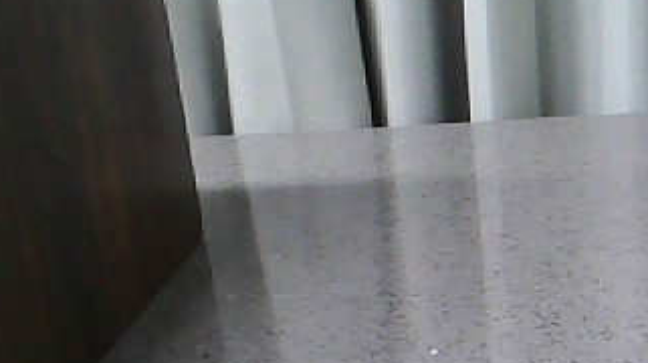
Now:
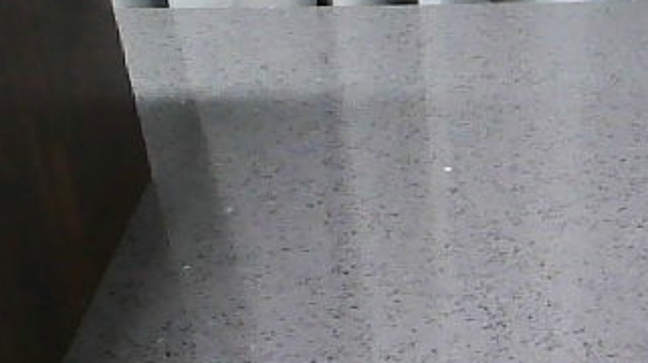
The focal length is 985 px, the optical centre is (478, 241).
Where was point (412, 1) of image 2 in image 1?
[465, 120]
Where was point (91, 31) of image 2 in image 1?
[153, 69]
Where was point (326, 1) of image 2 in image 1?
[382, 125]
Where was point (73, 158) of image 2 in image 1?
[125, 172]
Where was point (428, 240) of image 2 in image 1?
[478, 270]
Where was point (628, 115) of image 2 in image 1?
out of view
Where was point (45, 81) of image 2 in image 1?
[103, 86]
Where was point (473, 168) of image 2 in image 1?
[524, 220]
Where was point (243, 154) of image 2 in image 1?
[295, 221]
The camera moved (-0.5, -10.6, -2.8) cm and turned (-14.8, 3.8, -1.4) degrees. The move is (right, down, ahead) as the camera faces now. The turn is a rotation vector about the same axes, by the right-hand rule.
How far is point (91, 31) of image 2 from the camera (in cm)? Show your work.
Match in image 1: (153, 69)
Lens distortion: small
Corrected for the turn = (153, 69) rotated by (14.8, -3.8, 1.4) degrees = (55, -231)
Disparity in y = -231 - 31 = -262 px
Pixels from centre = -231 - 241 = -472 px
Depth = (focal length · move down - pixels from centre · move ahead) / disparity = (985 · (-10.6) - (-472) · (-2.8)) / (-262) = (-10441 - 1321.6) / (-262) = -11762.6 / (-262) = 44.9 cm
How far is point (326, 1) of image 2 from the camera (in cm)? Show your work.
Match in image 1: (382, 125)
Lens distortion: small
Corrected for the turn = (382, 125) rotated by (14.8, -3.8, 1.4) degrees = (313, -153)
Disparity in y = -153 - 1 = -154 px
Pixels from centre = -153 - 241 = -394 px
Depth = (focal length · move down - pixels from centre · move ahead) / disparity = (985 · (-10.6) - (-394) · (-2.8)) / (-154) = (-10441 - 1103.2) / (-154) = -11544.2 / (-154) = 75.0 cm
